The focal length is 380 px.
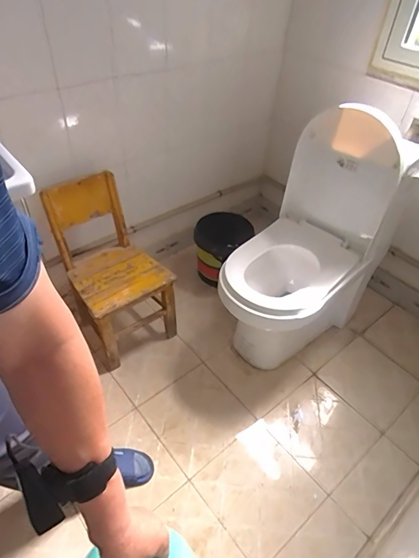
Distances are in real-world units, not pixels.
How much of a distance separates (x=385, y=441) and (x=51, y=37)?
1.59 metres

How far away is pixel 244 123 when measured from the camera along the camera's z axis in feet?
5.66

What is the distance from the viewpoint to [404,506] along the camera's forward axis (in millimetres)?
1109

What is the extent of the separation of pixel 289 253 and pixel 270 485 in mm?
791

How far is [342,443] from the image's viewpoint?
1.25 metres

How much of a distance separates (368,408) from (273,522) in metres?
0.51

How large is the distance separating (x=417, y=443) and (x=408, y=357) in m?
0.34

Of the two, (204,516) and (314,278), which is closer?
(204,516)

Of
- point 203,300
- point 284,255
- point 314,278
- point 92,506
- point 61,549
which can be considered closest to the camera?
point 92,506

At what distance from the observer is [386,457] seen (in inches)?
47.87

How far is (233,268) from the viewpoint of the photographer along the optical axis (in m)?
1.22

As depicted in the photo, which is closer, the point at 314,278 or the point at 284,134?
the point at 314,278

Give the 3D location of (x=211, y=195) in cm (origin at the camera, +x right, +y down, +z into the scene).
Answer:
(0.9, -40.6, 185.3)

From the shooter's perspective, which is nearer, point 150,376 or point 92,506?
point 92,506

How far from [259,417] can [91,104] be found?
1177mm

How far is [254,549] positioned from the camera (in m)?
1.05

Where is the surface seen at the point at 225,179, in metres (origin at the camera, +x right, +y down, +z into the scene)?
(0.078, -0.482, 1.849)

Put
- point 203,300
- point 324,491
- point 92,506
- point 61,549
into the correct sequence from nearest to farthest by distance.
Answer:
point 92,506, point 61,549, point 324,491, point 203,300

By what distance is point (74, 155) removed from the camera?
4.237 feet

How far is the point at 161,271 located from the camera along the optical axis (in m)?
1.38

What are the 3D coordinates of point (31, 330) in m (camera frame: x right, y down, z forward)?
(-0.162, 0.047, 0.350)

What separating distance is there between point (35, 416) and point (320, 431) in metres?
1.11

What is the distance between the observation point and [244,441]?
1.26 metres
